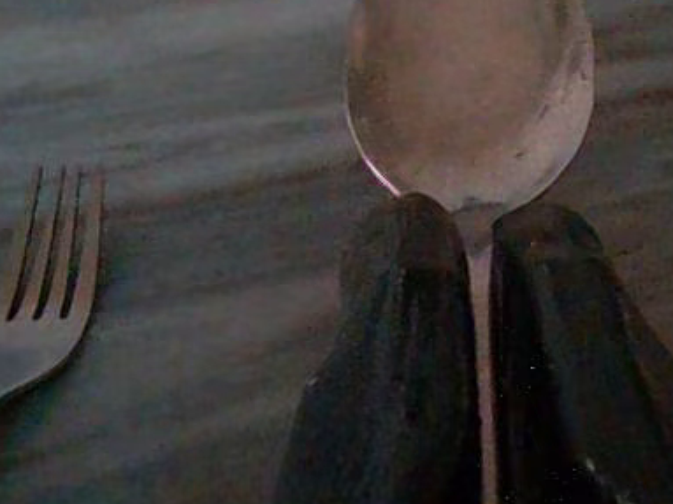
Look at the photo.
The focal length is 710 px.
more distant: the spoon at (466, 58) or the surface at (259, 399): The surface at (259, 399).
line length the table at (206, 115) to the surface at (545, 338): 198 millimeters.
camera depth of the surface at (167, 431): 153 millimeters.
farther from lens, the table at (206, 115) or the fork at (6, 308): The table.
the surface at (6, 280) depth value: 188 millimeters.
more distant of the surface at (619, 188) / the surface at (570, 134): The surface at (619, 188).
